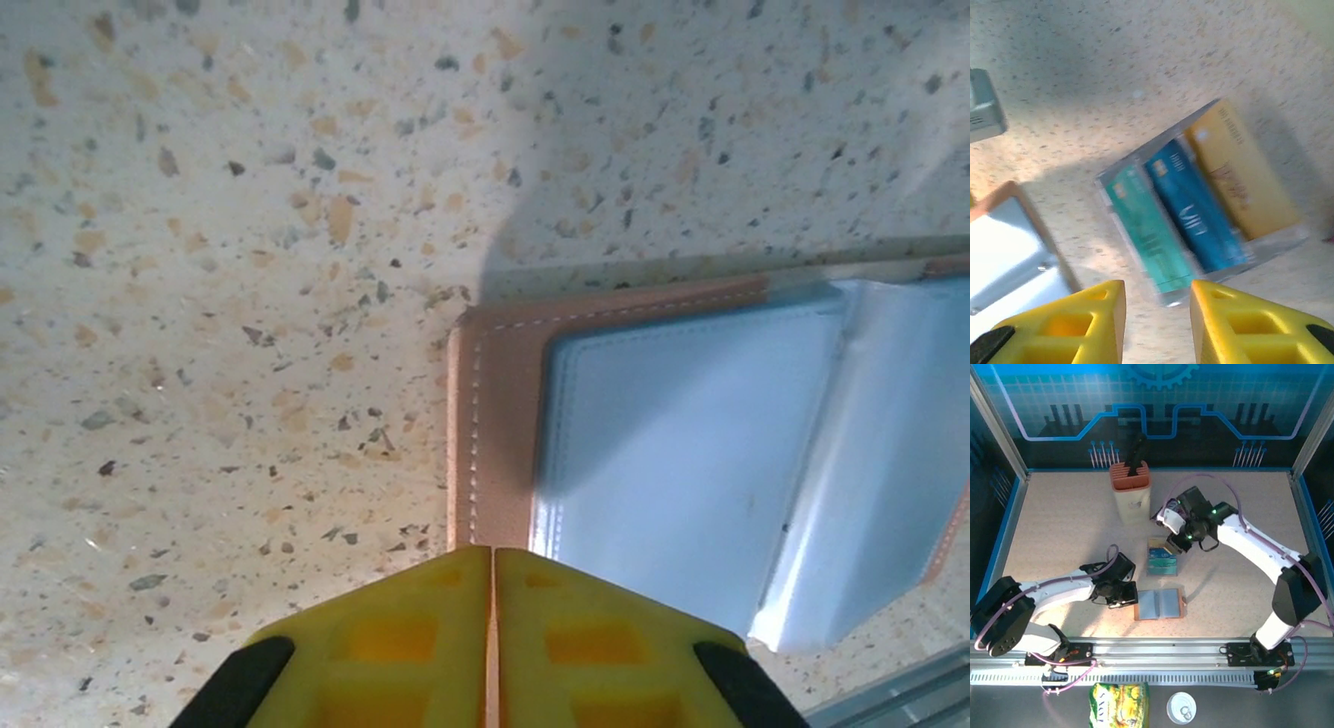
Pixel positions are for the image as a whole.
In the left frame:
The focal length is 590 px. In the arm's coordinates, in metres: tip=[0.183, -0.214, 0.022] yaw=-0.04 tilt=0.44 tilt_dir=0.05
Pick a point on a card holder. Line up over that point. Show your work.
Card holder: pixel (493, 441)
Where the gripper would land: (470, 543)
Gap right in the image ≈ 0.004 m
Gap up in the image ≈ 0.020 m
Image right, in the arm's axes = (cos(yaw), sin(yaw)) = (cos(-0.04), sin(-0.04)) = (0.999, -0.040)
Image up, in the arm's axes = (-sin(yaw), cos(yaw)) = (0.040, 0.999)
Move = gap right * image right + gap up * image up = 0.004 * (0.999, -0.040) + 0.020 * (0.040, 0.999) = (0.005, 0.020) m
New position = tip + move = (0.183, -0.214) + (0.005, 0.020) = (0.188, -0.194) m
Distance to move = sqrt(0.005^2 + 0.020^2) = 0.021 m
Lined up before moving (within 0.02 m)? 0.021 >= 0.02, so no
